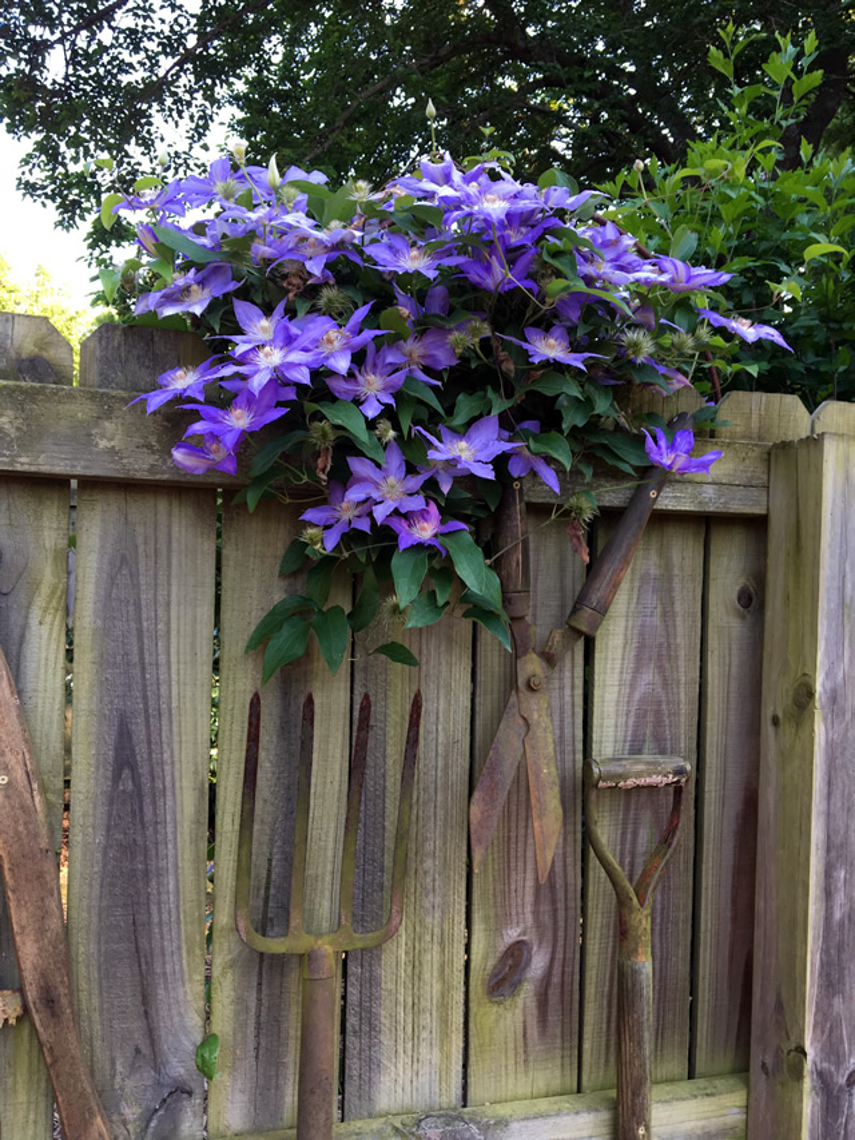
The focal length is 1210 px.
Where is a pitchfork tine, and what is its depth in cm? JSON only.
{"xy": [302, 817], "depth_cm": 133.0}
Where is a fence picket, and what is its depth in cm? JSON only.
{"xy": [241, 968], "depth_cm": 136.4}
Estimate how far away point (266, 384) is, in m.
1.187
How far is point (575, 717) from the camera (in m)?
1.482
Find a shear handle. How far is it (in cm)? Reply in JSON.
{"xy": [620, 548], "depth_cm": 141.8}
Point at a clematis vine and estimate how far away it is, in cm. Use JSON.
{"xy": [417, 358], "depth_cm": 125.4}
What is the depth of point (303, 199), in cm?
126.0
